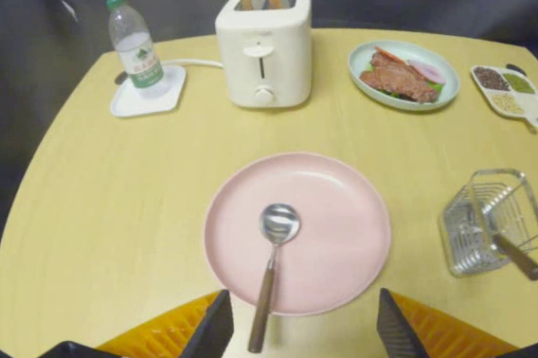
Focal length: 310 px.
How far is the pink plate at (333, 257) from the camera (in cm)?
35.8
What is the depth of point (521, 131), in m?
0.485
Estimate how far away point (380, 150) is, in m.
0.443
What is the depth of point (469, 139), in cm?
46.4
